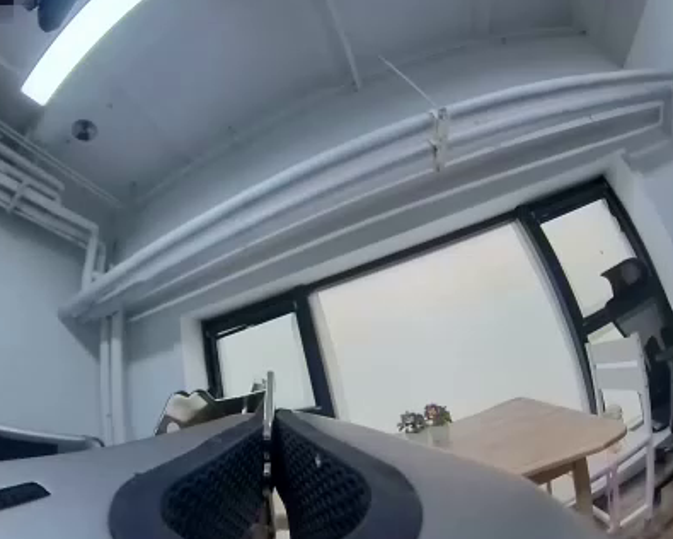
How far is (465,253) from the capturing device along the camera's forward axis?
5.841ft

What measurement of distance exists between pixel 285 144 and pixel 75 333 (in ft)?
8.276

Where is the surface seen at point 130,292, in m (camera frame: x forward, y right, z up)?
(1.540, -1.553, -0.161)

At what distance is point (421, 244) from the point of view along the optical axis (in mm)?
1810

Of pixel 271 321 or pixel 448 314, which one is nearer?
pixel 448 314

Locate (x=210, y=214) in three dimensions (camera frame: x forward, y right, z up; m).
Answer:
(1.242, -0.658, 0.308)

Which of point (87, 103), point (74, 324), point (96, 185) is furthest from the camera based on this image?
point (96, 185)

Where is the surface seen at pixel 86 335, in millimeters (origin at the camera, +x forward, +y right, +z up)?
(1603, -2275, -596)

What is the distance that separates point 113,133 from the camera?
1.582 meters

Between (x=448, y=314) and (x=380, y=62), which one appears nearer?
(x=448, y=314)

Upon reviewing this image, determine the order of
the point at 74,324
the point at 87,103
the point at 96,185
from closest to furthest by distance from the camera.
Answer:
1. the point at 87,103
2. the point at 74,324
3. the point at 96,185

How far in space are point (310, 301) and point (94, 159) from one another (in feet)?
8.032

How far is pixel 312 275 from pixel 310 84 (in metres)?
1.625

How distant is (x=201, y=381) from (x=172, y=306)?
664mm

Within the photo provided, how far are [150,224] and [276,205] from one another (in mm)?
1587

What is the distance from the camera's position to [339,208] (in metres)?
1.592

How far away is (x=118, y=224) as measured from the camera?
7.275 feet

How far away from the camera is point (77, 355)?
1443 millimetres

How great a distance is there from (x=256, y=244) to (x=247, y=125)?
1262 millimetres

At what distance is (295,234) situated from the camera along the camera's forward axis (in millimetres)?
1700

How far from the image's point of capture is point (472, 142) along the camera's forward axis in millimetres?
1318

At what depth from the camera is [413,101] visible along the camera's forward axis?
1768 mm

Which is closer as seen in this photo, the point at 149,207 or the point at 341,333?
the point at 341,333
